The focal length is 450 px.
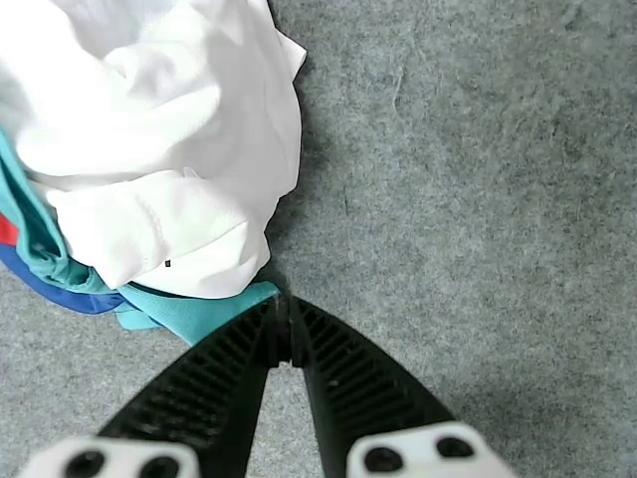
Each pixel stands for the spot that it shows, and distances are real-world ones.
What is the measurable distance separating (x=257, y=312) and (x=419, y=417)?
5.4 centimetres

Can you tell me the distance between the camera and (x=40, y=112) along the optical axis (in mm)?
170

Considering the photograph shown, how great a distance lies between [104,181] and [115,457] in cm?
12.5

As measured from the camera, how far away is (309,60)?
27.9 centimetres

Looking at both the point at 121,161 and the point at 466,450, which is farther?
the point at 121,161

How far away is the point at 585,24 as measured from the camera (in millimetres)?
255

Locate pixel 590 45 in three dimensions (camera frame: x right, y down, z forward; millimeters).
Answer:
(161, -108, 256)

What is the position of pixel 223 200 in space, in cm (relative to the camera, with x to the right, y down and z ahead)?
(-3.4, -1.5, 18.7)

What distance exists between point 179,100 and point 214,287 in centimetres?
8.5

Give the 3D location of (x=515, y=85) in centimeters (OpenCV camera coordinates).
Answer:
(12.1, -8.7, 26.2)

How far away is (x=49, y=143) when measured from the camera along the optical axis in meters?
0.17

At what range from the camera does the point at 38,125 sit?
17.1cm

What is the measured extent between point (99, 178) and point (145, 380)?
0.18 m

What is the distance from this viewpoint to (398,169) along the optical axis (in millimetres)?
276

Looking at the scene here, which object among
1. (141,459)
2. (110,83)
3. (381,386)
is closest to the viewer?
(141,459)

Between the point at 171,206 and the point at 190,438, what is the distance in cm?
11.0

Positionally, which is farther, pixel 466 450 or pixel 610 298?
pixel 610 298

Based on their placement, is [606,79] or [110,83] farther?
[606,79]

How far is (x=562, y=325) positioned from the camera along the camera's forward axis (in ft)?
0.88

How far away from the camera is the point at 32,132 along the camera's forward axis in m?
0.17

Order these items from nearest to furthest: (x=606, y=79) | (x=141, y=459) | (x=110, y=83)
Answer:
(x=141, y=459), (x=110, y=83), (x=606, y=79)

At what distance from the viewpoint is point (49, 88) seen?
16.8 centimetres

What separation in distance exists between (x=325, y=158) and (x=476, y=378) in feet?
0.53
